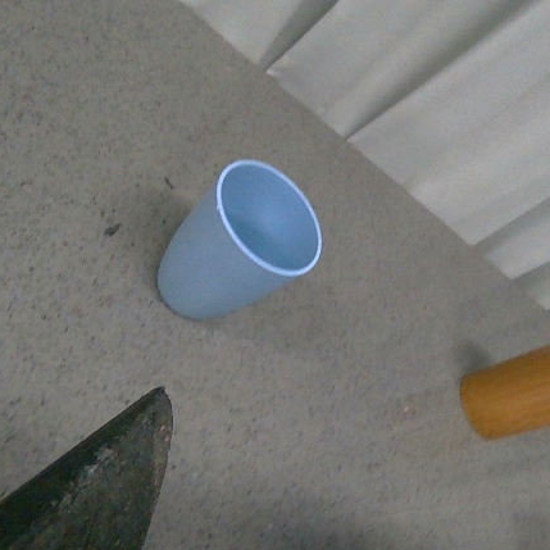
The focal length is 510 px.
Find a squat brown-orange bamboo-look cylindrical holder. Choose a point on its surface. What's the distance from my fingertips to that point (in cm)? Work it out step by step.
Where the fingertips would meet: pixel (378, 422), depth ≈ 10.2 cm
Squat brown-orange bamboo-look cylindrical holder: pixel (544, 387), depth ≈ 50.0 cm
Ahead = object depth - fingertip depth = 50.0 - 10.2 = 39.8 cm
Right of the fingertips ≈ 19.7 cm
Down from the fingertips ≈ 5.0 cm
Straight-line distance = √(ahead² + right² + down²) = √(39.8² + 19.7² + 5.0²) = 44.7 cm
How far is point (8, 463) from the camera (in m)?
0.251
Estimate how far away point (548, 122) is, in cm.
59.8
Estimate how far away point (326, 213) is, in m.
0.536
